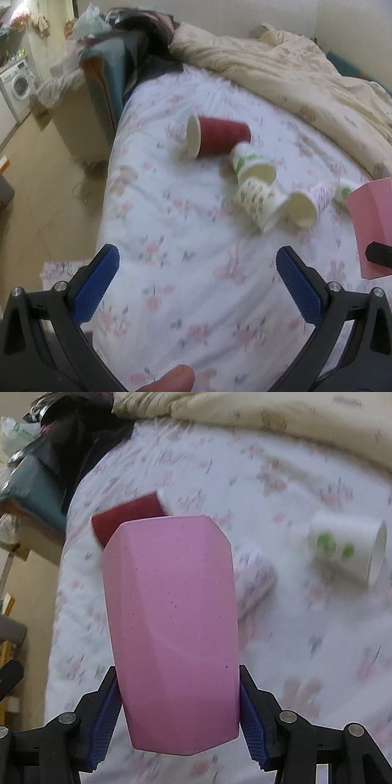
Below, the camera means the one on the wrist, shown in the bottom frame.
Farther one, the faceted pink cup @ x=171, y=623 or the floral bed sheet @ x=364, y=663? the floral bed sheet
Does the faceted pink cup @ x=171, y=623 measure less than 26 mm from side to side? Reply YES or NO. NO
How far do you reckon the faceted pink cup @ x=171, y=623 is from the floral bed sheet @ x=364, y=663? approx. 8.6 in
